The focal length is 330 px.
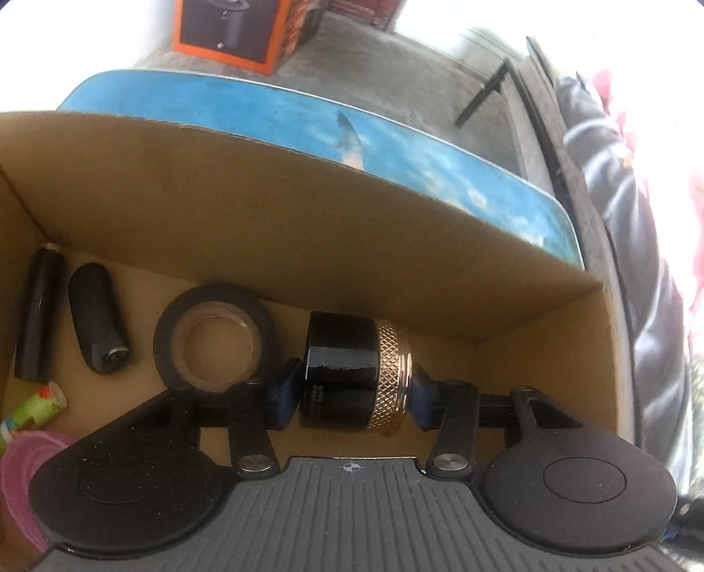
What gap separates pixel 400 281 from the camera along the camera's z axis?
14.3 centimetres

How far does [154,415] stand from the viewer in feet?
0.249

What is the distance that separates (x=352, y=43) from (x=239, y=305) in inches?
57.26

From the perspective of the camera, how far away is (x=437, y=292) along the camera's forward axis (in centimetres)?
14.9

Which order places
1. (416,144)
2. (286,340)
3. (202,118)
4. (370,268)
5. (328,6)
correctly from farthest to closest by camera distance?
(328,6), (416,144), (202,118), (286,340), (370,268)

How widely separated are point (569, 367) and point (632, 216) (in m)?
0.411

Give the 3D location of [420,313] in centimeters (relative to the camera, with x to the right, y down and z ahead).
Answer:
(3.5, 1.2, 17.2)

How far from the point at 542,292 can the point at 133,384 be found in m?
0.206

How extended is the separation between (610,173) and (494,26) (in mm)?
1366

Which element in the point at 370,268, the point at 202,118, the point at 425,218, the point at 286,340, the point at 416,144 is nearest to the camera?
the point at 425,218

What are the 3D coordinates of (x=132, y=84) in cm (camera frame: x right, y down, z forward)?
(-19.8, -18.5, 20.1)

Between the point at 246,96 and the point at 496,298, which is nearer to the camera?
the point at 496,298

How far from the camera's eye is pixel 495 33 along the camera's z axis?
3.833 feet

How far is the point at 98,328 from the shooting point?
0.127 meters

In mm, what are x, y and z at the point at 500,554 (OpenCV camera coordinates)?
(23, 42, 36)

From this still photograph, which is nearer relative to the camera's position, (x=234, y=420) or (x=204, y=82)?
(x=234, y=420)

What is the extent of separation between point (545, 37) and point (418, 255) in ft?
3.522

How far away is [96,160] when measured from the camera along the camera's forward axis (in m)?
0.083

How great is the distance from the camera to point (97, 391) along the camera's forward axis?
127 millimetres

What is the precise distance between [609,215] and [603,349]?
403mm

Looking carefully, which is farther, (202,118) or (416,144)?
(416,144)

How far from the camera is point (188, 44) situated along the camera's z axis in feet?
2.580

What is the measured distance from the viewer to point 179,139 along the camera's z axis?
3.14 inches
